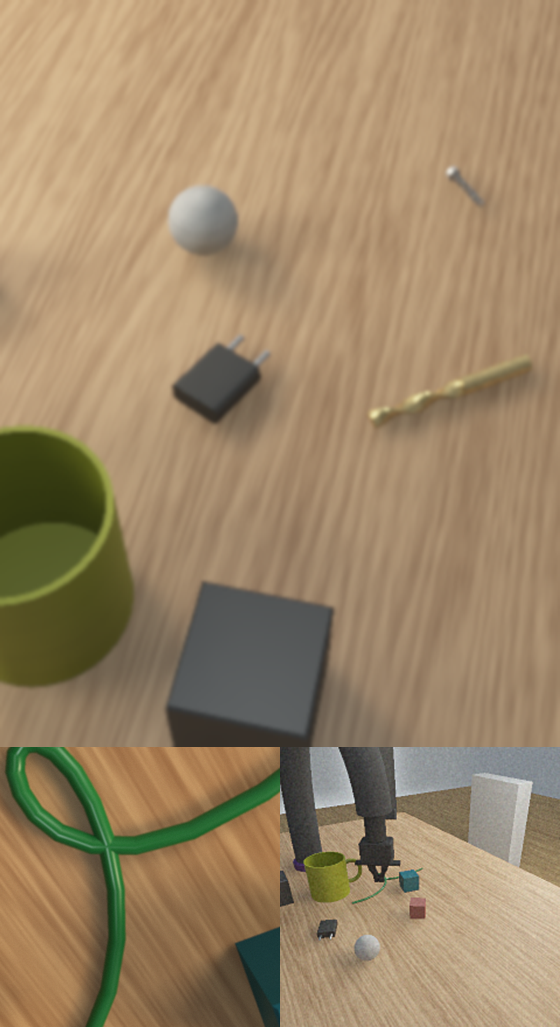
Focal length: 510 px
Along the camera's viewing axis, the spot at (156, 811) is 14.3 cm out.
The spot at (5, 859) and the spot at (78, 753) are 3.6 cm apart.
Straight-line distance, the spot at (172, 981) to the spot at (81, 928): 3.3 cm.
The distance from the camera to the spot at (78, 753) is 13.7 cm.
